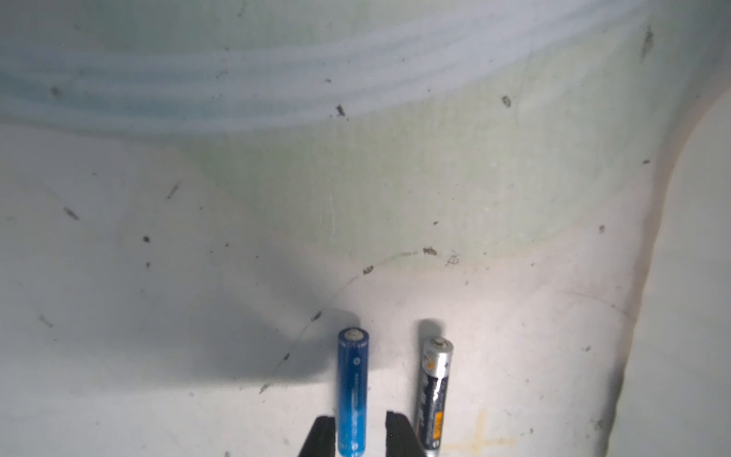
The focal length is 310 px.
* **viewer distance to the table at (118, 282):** 9.0 cm
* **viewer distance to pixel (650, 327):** 10.9 cm
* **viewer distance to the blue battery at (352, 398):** 10.1 cm
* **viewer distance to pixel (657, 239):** 10.8 cm
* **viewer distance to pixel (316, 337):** 10.3 cm
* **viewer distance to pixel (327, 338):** 10.3 cm
